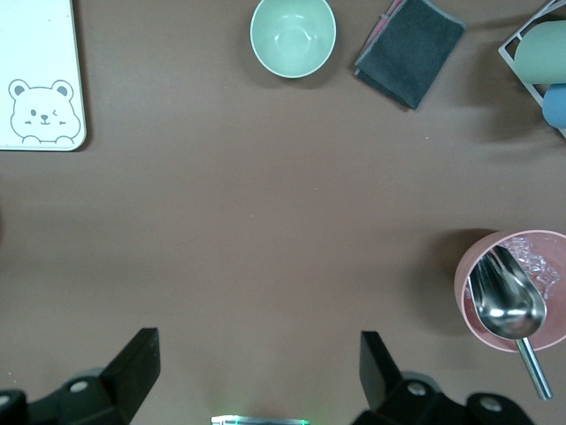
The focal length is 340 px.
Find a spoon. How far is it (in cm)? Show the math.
Position in the image: (509, 305)
Edges: (502, 337), (545, 305)
Apparent span = sqrt((545 - 502)^2 + (337 - 305)^2) = 54 px
Real span: about 7.8 cm
Distance from the camera = focal length * real span / apparent span = 340 * 7.8 / 54 = 49.1 cm
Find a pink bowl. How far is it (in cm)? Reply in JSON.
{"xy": [546, 243], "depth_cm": 54.3}
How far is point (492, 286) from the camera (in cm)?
54.2
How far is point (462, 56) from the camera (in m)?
0.524
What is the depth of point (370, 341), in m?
0.135
